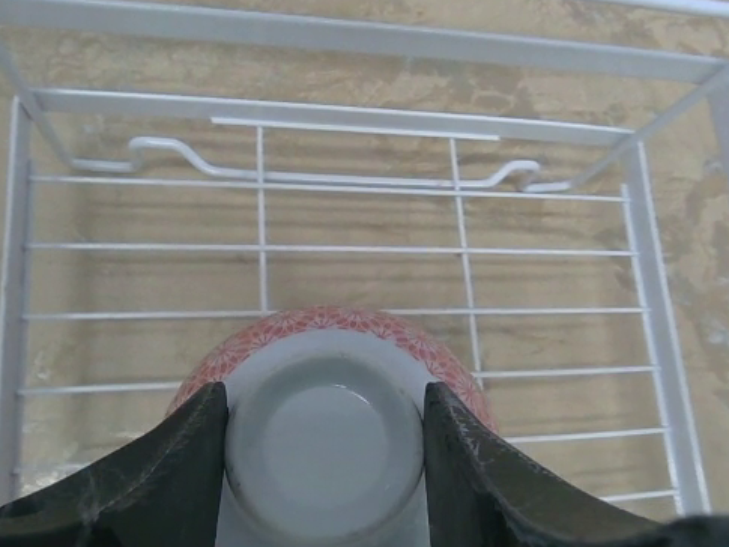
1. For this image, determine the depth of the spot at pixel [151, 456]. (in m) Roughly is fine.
Depth: 0.09 meters.
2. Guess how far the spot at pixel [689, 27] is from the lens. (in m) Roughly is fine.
0.37 meters.
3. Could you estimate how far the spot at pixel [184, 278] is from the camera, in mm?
Somewhere near 263 millimeters.
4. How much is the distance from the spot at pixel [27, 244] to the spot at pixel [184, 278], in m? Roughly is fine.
The distance is about 0.07 meters.
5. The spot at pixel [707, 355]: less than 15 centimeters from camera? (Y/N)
N
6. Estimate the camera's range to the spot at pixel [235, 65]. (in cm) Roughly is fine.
Close to 30 centimeters.
